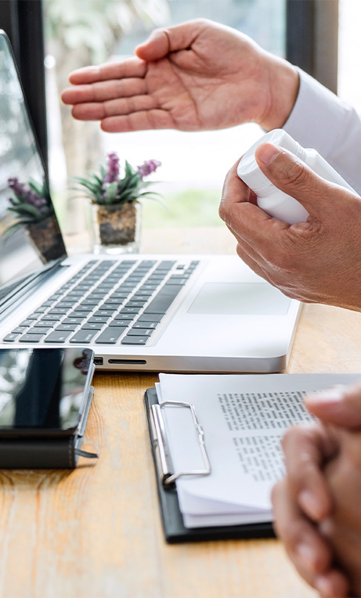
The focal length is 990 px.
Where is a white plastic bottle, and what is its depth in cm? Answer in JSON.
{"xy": [273, 193], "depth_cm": 82.7}
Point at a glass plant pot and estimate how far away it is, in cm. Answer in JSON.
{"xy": [117, 228], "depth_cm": 128.6}
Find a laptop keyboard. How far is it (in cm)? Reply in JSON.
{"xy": [107, 304], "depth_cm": 95.8}
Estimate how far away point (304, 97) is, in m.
1.26
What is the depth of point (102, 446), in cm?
72.6
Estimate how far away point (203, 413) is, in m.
0.72
